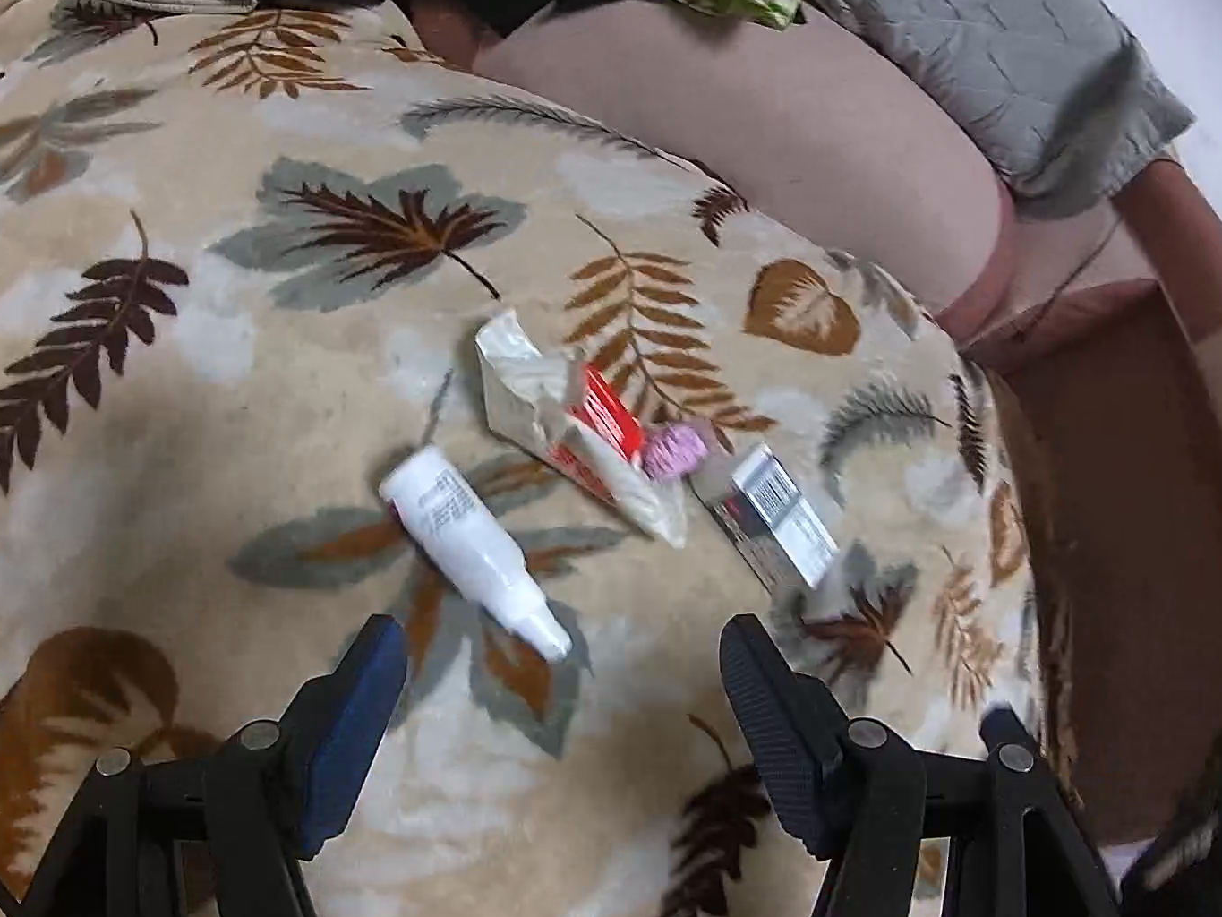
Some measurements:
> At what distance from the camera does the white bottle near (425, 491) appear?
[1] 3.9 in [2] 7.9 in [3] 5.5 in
2
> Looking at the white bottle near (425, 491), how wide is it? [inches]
1.1 in
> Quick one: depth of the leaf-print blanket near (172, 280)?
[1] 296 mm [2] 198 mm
2
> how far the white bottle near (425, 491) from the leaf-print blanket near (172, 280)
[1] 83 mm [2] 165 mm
2
